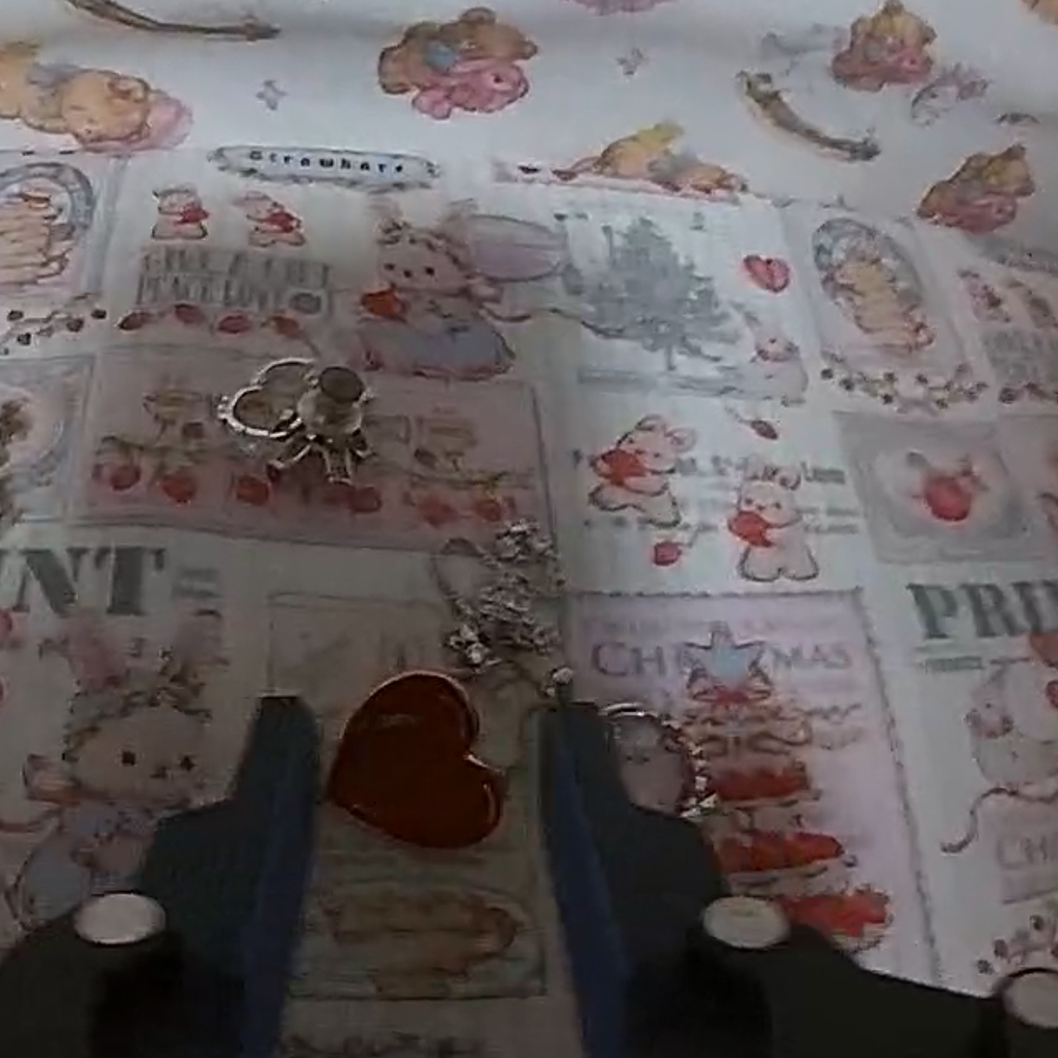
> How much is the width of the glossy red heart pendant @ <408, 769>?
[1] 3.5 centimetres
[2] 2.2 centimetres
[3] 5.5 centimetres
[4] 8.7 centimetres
2
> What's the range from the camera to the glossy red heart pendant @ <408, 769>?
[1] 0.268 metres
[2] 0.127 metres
2
